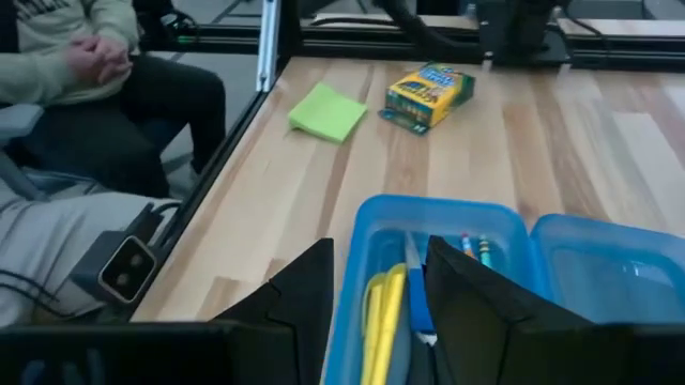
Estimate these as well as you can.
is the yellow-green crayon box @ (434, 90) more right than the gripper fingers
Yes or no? Yes.
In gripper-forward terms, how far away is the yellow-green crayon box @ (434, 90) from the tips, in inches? 13.9 inches or so.
